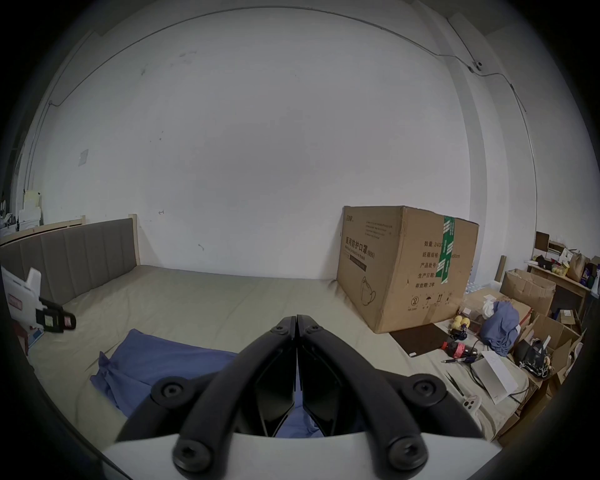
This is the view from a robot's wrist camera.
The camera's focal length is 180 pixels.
<question>Between point (156,305) and point (354,157), which is nearer the lens?</question>
<answer>point (156,305)</answer>
<question>distance camera point (408,365)
In inches, please.</question>
<answer>about 16 inches</answer>
<question>is point (355,269) nearer to camera compared to point (399,143)</question>
<answer>yes</answer>
<question>Not the pixel distance, the real one: how far is point (354,157) from point (355,269) (inches)?</question>
<answer>about 29 inches</answer>
<question>How far from point (408,365) is point (156,305) (inches)?</question>
<answer>about 40 inches</answer>
